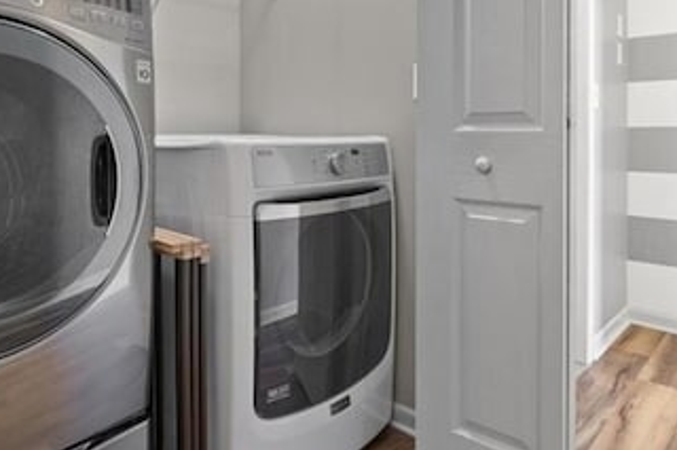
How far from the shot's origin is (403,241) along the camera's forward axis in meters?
1.85

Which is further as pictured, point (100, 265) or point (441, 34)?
point (441, 34)

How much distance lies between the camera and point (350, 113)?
1.92 meters

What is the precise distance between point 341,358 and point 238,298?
431 millimetres

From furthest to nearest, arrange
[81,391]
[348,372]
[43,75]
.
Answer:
[348,372] → [81,391] → [43,75]

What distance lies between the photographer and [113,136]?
1078 mm

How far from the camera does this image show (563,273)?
129 centimetres

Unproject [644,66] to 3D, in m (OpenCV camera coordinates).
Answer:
(1.58, -0.84, 2.80)

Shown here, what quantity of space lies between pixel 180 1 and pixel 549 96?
4.80 ft

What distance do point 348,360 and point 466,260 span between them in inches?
18.7

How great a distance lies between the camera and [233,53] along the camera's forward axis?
221 cm

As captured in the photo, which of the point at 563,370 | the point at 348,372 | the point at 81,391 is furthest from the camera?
the point at 348,372

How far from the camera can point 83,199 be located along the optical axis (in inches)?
41.3

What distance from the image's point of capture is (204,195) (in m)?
1.36

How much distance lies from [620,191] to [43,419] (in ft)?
8.97

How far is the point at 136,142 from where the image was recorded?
112 centimetres

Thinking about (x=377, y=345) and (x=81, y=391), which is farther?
(x=377, y=345)

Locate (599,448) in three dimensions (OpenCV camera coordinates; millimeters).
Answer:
(821, 687, 1896)

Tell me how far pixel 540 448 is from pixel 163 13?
6.04 feet

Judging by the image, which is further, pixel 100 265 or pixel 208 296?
pixel 208 296

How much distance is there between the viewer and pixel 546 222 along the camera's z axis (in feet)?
4.26

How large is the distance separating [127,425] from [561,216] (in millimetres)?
1062

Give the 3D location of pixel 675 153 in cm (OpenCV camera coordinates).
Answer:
(168, -38, 278)
